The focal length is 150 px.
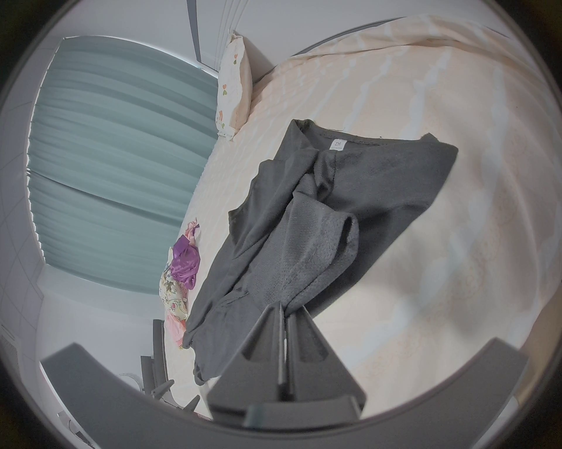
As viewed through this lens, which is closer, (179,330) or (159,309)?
(179,330)

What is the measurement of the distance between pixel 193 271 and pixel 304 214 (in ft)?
1.560

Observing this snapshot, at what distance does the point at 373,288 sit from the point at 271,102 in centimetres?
51.4

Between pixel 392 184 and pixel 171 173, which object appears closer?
pixel 392 184

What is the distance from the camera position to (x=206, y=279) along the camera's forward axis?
320mm

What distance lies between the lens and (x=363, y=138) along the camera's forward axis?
132mm

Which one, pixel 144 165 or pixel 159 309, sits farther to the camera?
pixel 159 309

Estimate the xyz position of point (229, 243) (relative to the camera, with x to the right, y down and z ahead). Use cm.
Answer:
(-9.2, 3.4, 27.1)

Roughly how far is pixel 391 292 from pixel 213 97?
69.36 inches

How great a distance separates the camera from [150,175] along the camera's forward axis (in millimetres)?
1200

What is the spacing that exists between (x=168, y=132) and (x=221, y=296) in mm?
1594

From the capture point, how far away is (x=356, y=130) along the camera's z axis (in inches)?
5.58

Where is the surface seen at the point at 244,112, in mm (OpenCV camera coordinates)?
(-135, -434, 495)

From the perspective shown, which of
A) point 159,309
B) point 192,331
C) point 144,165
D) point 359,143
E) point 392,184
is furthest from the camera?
point 159,309

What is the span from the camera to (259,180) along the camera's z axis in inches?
9.85

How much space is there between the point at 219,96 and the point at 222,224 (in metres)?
0.549

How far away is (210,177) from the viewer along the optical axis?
0.691m

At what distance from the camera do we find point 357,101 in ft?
0.482

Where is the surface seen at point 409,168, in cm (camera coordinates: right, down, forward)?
(9.0, -3.9, 8.1)

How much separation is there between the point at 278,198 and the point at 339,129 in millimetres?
117

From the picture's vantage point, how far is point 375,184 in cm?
10.3

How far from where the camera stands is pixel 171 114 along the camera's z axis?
1003 mm

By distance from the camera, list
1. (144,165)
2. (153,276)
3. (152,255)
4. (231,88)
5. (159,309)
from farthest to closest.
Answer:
(159,309), (153,276), (152,255), (144,165), (231,88)
